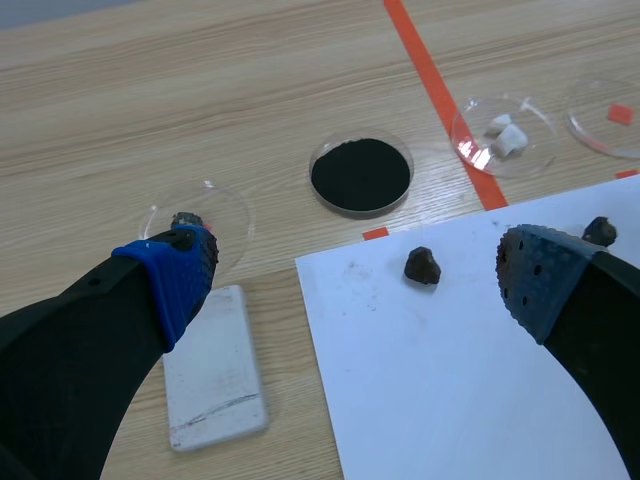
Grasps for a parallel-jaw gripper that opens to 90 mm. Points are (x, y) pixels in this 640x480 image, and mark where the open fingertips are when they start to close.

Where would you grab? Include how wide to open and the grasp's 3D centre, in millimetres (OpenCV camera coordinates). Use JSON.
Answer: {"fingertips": [[478, 112], [528, 168]], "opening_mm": 73, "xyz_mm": [160, -96, 349]}

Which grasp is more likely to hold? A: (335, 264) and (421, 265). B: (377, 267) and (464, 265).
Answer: B

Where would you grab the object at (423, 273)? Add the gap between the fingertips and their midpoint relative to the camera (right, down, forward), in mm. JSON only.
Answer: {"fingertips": [[392, 258], [453, 282]], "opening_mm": 48, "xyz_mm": [75, 17, 297]}

